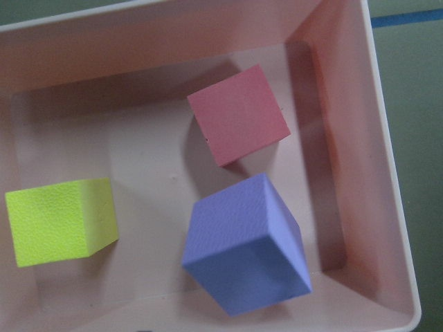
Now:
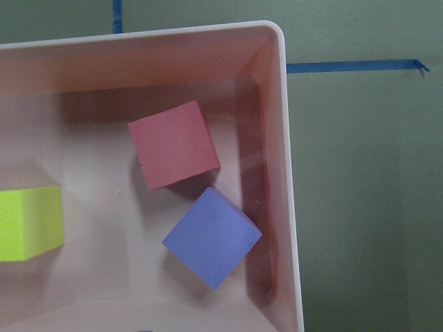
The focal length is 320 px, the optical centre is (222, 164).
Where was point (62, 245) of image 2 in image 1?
[117, 240]
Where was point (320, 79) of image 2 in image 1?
[376, 35]
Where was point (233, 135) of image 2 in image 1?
[289, 104]
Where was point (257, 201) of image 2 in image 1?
[322, 172]
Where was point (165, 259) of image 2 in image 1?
hidden
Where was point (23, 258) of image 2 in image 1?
[87, 254]
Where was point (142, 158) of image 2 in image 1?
[207, 132]
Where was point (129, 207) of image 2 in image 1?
[185, 192]
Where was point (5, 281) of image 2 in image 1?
[58, 285]
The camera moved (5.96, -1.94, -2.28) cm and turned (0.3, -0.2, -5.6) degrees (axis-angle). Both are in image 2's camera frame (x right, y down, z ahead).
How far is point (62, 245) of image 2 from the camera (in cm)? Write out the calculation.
Match in image 1: (117, 240)
Lens distortion: small
Corrected for the turn = (117, 240) rotated by (-0.3, 0.2, 5.6) degrees = (111, 231)
Shift in x = 111 - 62 = 49 px
Pixels from centre = 111 - 222 = -111 px
Depth = (focal length * move right - pixels from centre * move ahead) / shift = (320 * 5.96 - (-111) * (-2.28)) / 49 = (1907.2 - 253.08) / 49 = 1654.12 / 49 = 33.8 cm
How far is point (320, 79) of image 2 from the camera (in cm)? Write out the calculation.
Match in image 1: (376, 35)
Lens distortion: small
Corrected for the turn = (376, 35) rotated by (-0.3, 0.2, 5.6) degrees = (389, 52)
Shift in x = 389 - 320 = 69 px
Pixels from centre = 389 - 222 = 167 px
Depth = (focal length * move right - pixels from centre * move ahead) / shift = (320 * 5.96 - 167 * (-2.28)) / 69 = (1907.2 - (-380.76)) / 69 = 2287.96 / 69 = 33.2 cm
